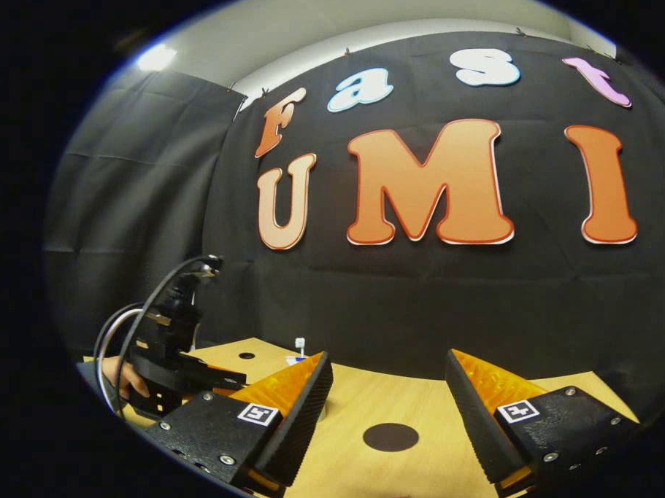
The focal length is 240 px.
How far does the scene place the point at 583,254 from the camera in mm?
227

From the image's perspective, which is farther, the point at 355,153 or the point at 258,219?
the point at 258,219

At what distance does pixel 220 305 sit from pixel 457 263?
32.26 inches

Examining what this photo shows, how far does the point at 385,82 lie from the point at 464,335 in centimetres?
76.7

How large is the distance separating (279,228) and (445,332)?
0.542 meters

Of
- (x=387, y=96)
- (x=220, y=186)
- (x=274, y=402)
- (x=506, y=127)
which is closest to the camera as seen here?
(x=274, y=402)

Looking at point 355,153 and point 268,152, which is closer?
point 355,153

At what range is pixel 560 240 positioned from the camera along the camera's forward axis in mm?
259

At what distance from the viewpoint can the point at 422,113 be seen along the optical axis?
42.4cm

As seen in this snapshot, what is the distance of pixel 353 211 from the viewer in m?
0.524

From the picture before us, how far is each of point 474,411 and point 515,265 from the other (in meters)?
0.369

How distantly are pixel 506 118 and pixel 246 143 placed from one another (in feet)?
3.071

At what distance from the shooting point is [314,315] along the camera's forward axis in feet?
1.995

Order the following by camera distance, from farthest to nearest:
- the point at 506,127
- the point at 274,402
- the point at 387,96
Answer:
the point at 387,96 > the point at 506,127 > the point at 274,402

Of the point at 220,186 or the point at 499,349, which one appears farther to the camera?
the point at 220,186

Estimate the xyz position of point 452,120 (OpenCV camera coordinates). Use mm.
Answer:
(234, -319, 380)

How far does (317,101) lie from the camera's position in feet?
2.134

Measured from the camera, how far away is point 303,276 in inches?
24.71

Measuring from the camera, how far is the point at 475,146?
13.77 inches

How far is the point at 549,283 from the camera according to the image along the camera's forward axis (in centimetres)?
27.6

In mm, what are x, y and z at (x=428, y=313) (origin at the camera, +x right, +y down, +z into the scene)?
(188, 148, 427)

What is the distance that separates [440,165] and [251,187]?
2.192 ft

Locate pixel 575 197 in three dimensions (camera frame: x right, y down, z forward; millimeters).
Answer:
(416, -113, 231)
